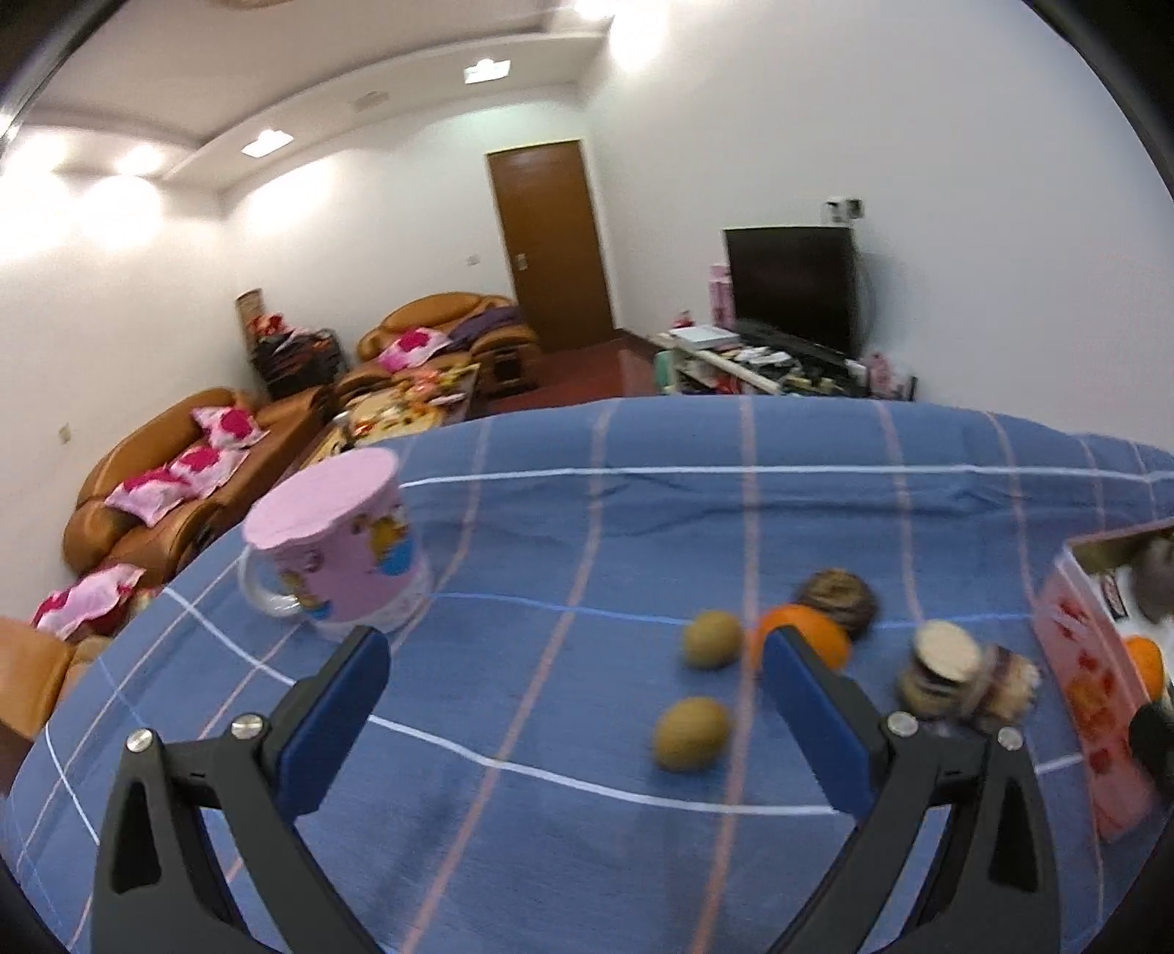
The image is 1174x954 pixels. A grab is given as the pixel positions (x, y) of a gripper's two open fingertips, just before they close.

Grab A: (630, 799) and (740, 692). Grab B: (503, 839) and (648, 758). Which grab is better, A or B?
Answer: A

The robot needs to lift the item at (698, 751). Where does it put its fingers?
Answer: [[624, 739], [754, 746]]

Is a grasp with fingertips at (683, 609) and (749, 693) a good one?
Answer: Yes

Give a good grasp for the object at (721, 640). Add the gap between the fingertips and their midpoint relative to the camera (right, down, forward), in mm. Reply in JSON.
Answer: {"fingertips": [[684, 622], [742, 681]], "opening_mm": 43, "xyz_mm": [60, 64, 182]}

